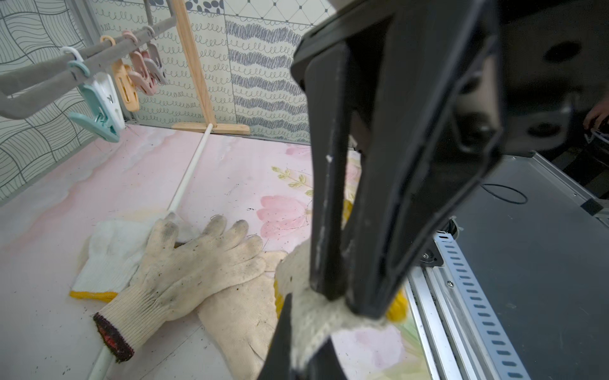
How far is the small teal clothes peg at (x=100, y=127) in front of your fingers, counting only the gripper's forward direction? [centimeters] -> around 15.0cm
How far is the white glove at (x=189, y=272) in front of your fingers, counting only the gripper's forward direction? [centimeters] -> around 15.7cm
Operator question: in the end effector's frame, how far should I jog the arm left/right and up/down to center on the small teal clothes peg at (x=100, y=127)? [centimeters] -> left by 19.8cm; up by 4.0cm
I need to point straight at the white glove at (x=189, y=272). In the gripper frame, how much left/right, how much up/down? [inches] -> left by 6.3in; down by 6.1in
